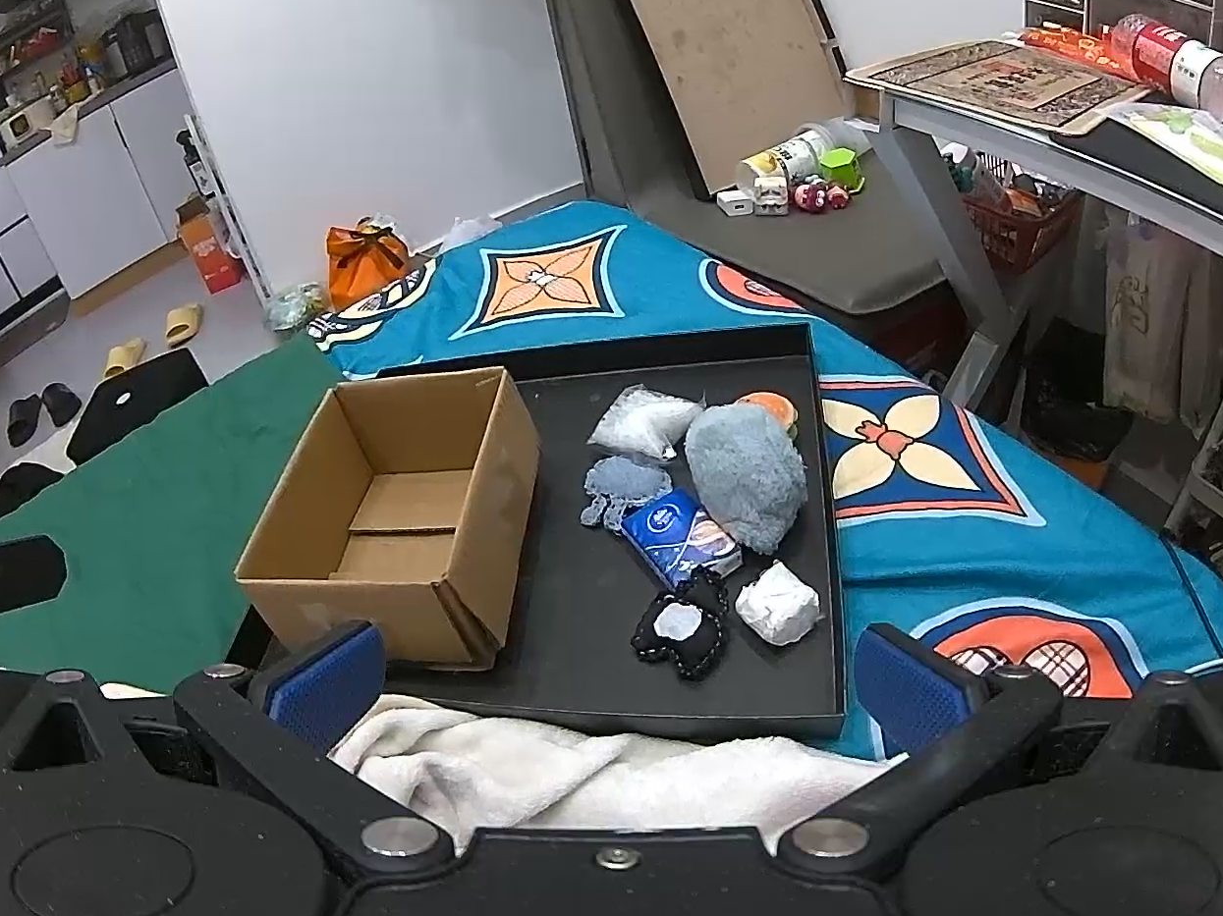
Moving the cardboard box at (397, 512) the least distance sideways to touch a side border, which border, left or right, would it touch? left
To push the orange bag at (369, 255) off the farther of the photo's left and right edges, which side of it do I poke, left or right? left
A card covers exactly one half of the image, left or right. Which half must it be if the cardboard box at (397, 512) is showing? right
